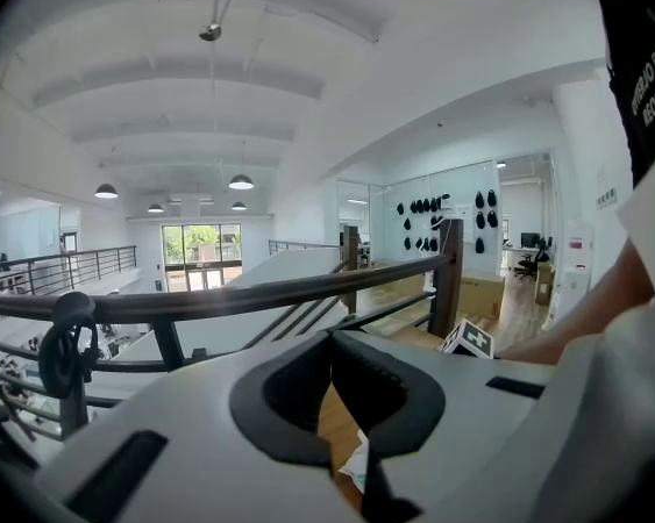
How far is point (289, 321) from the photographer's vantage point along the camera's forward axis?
6.889 feet

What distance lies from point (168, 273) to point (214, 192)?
3.547 metres

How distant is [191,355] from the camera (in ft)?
5.350

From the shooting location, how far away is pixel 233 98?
6.778 feet

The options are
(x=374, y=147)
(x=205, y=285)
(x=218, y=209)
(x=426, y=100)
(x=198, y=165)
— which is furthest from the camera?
(x=205, y=285)

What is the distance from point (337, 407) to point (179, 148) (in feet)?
17.259

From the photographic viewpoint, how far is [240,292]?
1.594 feet

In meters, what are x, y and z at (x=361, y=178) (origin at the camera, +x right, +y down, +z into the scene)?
(0.743, -1.817, 3.547)

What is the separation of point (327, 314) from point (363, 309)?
719 millimetres

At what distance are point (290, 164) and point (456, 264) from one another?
13.258ft

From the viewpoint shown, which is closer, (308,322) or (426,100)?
(426,100)

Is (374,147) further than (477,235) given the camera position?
No

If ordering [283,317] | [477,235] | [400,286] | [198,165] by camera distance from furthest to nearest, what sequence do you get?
[198,165] → [400,286] → [477,235] → [283,317]

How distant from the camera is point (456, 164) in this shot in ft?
7.659

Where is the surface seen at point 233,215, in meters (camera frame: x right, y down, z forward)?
(-3.089, -1.467, 5.208)

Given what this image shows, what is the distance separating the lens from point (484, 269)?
224.2 cm

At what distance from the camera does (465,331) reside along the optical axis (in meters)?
0.213

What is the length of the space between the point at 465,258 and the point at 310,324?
8.793ft

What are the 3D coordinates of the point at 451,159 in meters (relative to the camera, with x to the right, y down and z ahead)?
(2.185, -1.738, 2.380)

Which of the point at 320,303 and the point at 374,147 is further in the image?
the point at 320,303

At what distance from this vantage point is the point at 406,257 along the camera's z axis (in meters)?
3.557

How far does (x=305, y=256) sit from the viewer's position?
7.179 feet

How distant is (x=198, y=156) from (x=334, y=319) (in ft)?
16.514
